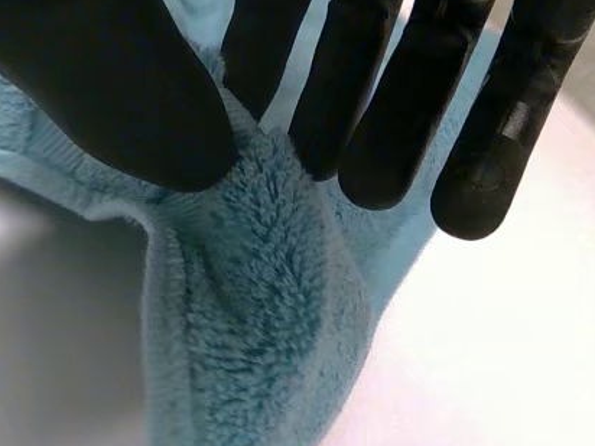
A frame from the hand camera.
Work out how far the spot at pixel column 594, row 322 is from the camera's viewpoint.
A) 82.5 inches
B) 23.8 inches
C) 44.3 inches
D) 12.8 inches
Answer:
D)
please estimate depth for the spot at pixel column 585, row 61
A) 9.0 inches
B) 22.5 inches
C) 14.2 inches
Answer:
B)
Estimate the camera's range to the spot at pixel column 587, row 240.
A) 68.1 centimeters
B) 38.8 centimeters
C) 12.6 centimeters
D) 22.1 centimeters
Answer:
B)
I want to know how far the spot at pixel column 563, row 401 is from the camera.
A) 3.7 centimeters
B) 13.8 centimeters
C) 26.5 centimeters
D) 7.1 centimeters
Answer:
C)
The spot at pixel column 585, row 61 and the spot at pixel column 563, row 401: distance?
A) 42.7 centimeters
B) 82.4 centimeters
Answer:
A)
